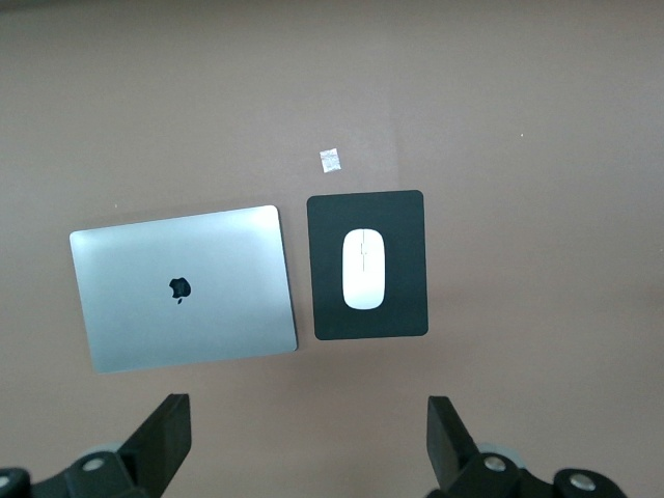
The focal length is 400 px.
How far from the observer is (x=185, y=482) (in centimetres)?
60.7

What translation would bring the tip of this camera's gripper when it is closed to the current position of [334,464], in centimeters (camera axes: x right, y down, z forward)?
(0.9, 25.2, 43.3)

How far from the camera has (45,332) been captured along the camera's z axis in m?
0.592

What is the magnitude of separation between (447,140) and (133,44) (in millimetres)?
454

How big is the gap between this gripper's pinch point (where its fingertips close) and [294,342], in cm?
41.6

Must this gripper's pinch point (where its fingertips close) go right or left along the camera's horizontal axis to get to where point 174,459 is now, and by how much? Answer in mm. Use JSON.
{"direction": "left", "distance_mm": 45}

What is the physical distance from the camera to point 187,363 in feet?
1.904

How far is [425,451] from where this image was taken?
591 mm

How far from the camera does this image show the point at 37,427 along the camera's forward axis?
0.606 meters

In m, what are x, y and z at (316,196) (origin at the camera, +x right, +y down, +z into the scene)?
(-0.025, -0.079, 0.561)

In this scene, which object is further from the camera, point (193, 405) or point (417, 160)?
point (193, 405)

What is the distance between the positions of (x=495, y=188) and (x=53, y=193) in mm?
626

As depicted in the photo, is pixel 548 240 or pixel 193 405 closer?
pixel 548 240

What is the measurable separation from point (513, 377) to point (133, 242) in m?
0.575

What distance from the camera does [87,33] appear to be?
551 millimetres

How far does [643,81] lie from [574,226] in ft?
0.691

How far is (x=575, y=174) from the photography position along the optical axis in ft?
1.801

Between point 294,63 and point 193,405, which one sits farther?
point 193,405

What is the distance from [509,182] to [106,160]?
567 mm

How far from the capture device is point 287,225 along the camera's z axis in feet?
1.859

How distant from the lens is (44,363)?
0.596m

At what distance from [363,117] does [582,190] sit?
1.044 feet

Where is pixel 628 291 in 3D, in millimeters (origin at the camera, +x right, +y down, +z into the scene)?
(412, 53, 561)

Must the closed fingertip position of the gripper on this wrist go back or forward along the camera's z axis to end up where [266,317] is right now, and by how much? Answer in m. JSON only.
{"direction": "forward", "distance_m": 0.404}

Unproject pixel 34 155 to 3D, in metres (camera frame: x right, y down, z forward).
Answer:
(-0.429, -0.140, 0.568)
